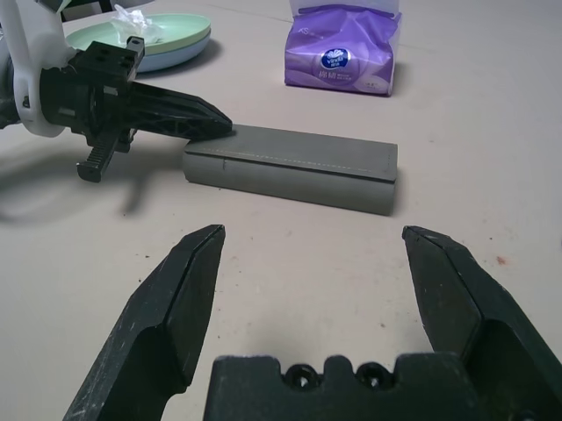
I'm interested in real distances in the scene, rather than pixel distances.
Calculate the distance from pixel (350, 44) to pixel (25, 79). Use a full sentence. -> Pixel (25, 79) lies at a distance from pixel (350, 44) of about 28.5 cm.
pixel (485, 189) further than 40 cm from cam -> no
Check whether pixel (201, 263) lies at a greater depth than pixel (317, 52). -> no
From the camera, how far is pixel (25, 79)? Use a full sentence. -> In this image, the depth of pixel (25, 79) is roughly 20.8 cm.
In terms of distance from the camera, does pixel (79, 367) exceed pixel (429, 164)? -> no
Need depth of pixel (350, 44) from the camera. Use a full sentence. -> Relative to the camera, pixel (350, 44) sits at a depth of 35.4 cm.
